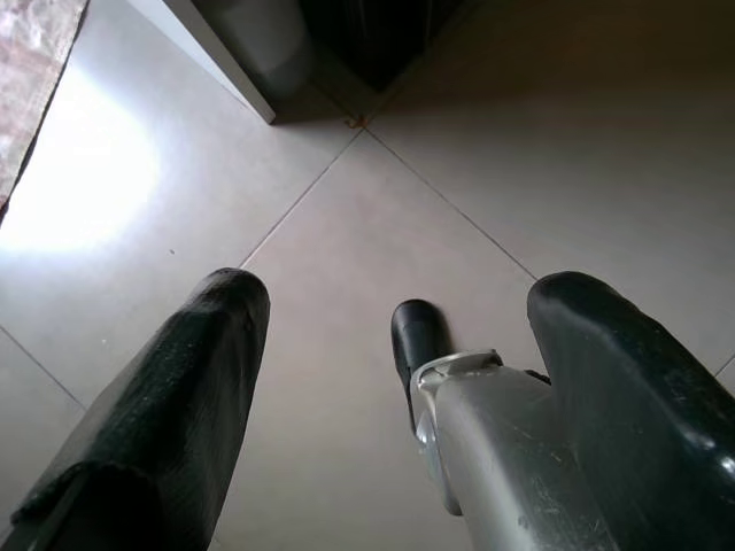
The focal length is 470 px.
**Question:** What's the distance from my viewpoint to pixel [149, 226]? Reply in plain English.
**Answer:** Roughly 68.9 cm from the viewpoint.

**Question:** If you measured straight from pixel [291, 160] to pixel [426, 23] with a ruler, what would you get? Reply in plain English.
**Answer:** It's about 25.4 cm.

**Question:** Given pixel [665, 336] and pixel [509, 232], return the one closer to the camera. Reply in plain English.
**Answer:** Pixel [665, 336] is nearer the lens.

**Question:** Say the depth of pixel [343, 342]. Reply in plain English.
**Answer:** About 66.6 cm from the camera.

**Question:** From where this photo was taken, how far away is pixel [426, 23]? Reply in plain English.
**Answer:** 56.2 cm or so.

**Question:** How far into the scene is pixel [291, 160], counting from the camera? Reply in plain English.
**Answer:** Looks like 67.1 cm.

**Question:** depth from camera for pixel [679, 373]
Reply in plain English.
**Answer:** Maybe 6.2 cm.

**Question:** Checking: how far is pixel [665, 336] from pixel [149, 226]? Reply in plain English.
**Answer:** That's roughly 72.8 cm.

